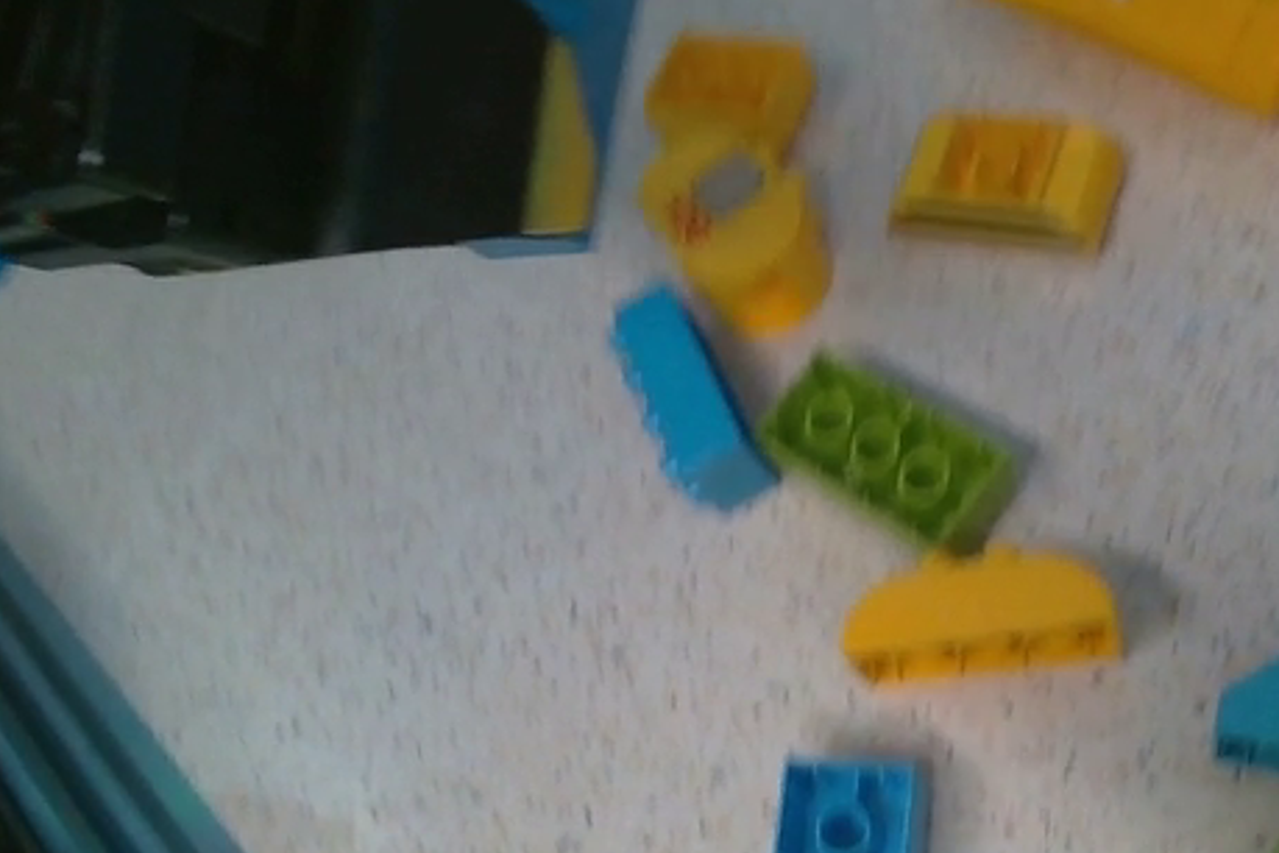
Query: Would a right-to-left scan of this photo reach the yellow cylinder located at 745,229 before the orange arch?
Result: no
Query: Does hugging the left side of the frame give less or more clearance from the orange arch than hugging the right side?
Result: more
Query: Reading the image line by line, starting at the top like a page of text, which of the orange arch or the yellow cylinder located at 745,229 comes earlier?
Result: the yellow cylinder
